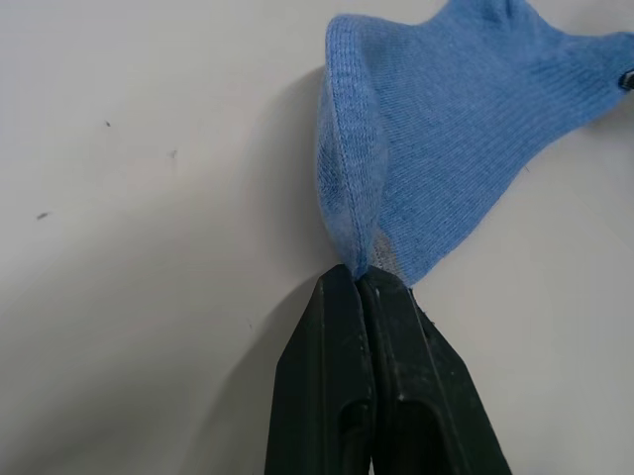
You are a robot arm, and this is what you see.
Looking through the camera, the fabric @ [359, 268] is about 8.4 cm away.
In this image, the depth of point [343, 161] is roughly 8.9 cm.
From the fabric @ [359, 268] to point [343, 161] it is 2.5 cm.
Going straight from point [260, 347] to point [598, 111] covers 17.3 cm.
As for point [598, 111] and point [260, 347], the farther away is point [598, 111].
A string stretched from point [384, 321] to point [400, 74] would measure 8.9 cm.
Checking point [217, 262] against point [400, 74], the one with less depth is point [217, 262].
